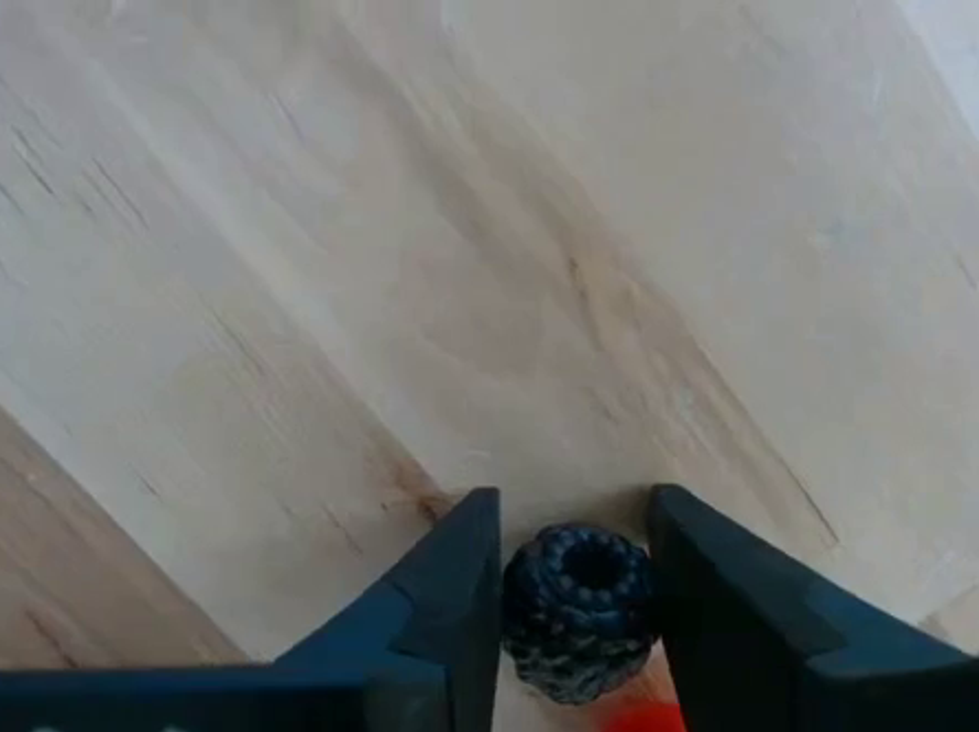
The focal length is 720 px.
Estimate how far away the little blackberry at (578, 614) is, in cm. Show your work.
Physical size ≈ 2.4 cm
Edge pixels: (578, 524), (578, 702)
Apparent size = 702 − 524 = 178 px
Distance from the camera = focal length × physical size ÷ apparent size = 720 × 2.4 ÷ 178 = 9.7 cm
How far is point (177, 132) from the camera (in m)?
0.093
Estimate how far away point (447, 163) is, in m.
0.094
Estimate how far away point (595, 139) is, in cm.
9.4
